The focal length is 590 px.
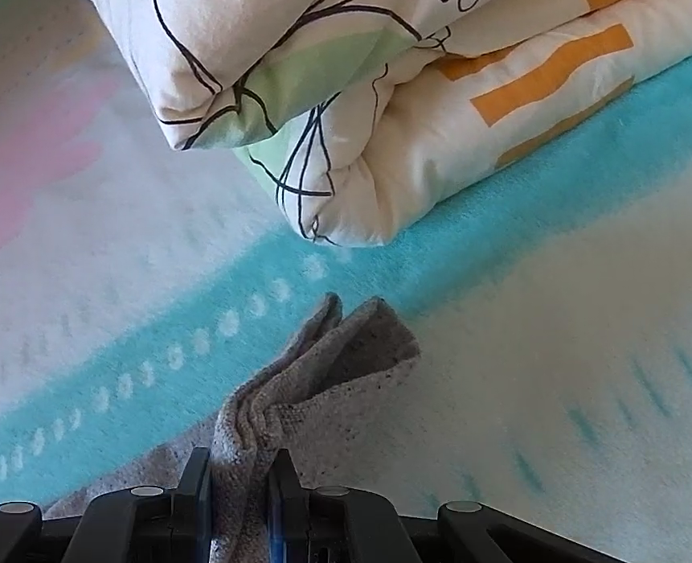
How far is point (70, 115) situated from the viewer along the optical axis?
0.589m

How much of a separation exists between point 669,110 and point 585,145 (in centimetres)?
6.0

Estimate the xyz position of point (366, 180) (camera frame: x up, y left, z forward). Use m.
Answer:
(0.047, -0.010, 0.287)

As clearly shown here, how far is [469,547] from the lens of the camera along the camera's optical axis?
7.9cm

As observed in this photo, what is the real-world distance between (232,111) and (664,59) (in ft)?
0.816

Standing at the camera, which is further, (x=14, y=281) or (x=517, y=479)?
(x=14, y=281)

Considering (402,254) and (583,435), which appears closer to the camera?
(583,435)

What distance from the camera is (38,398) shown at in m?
0.372

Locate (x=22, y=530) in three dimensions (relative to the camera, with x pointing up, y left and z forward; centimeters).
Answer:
(-3.5, 4.5, 7.3)

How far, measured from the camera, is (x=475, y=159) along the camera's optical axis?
11.42 inches

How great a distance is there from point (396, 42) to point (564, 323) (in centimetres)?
13.9

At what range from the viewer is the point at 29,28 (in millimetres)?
864

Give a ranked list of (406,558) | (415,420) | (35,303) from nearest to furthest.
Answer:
(406,558)
(415,420)
(35,303)

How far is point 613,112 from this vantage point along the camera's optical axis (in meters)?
0.313

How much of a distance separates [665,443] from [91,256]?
39.5 cm

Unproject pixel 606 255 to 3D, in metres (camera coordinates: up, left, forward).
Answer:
(0.014, -0.124, 0.273)

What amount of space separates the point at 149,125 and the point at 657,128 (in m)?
0.396

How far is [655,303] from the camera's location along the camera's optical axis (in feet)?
0.828

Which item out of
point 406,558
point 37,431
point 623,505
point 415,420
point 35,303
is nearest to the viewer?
point 406,558

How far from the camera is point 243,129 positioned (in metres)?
0.206

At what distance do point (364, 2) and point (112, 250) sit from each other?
0.290 metres

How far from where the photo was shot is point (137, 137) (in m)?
0.495
